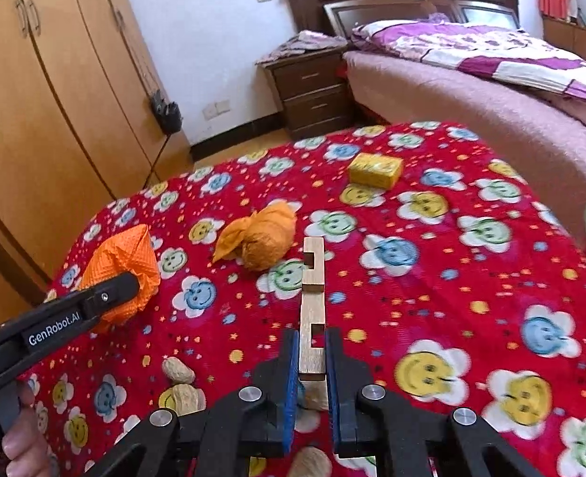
The range from the camera to pixel (351, 370) is 0.082 meters.
The scene depth at pixel (279, 65) is 1.377 meters.
The distance from pixel (133, 61) to pixel (250, 353) is 1.564 meters.
In the comparison between pixel (322, 172) and pixel (508, 236), the closer to the camera is pixel (508, 236).
